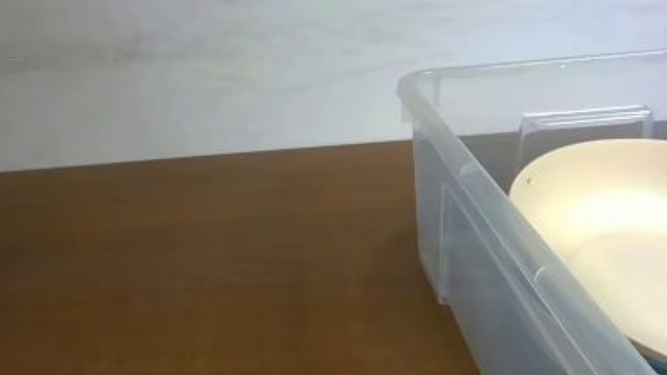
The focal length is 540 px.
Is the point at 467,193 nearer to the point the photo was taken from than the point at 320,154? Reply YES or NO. YES
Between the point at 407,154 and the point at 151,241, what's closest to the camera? the point at 151,241
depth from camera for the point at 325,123 62.2 centimetres
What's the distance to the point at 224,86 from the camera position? 59.1 centimetres
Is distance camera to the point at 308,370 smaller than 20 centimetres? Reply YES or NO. NO
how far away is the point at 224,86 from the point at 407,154 21.1 centimetres
